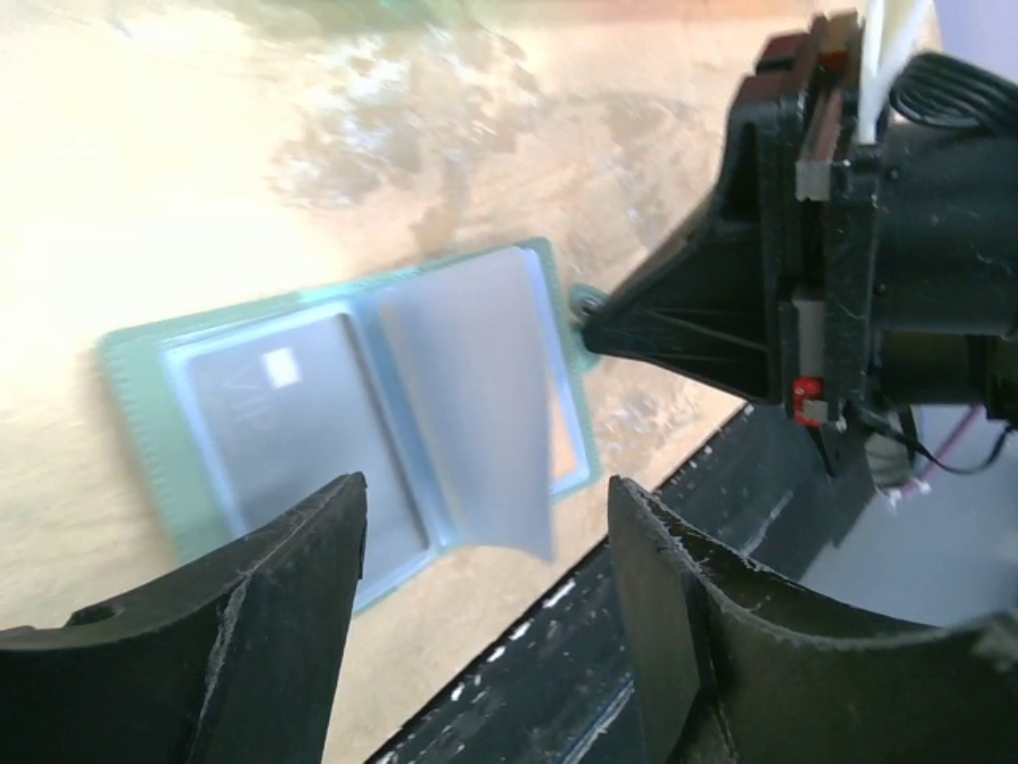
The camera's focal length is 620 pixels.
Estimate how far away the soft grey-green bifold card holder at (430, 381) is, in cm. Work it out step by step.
Actual size: about 16.4 cm
Edge pixels: (151, 488), (583, 394)
Apparent size = sqrt((583 - 151)^2 + (488 - 394)^2) = 442 px
Depth = focal length * actual size / apparent size = 620 * 16.4 / 442 = 23.0 cm
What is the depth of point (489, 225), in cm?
24.5
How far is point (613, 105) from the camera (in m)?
0.289
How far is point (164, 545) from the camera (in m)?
0.177
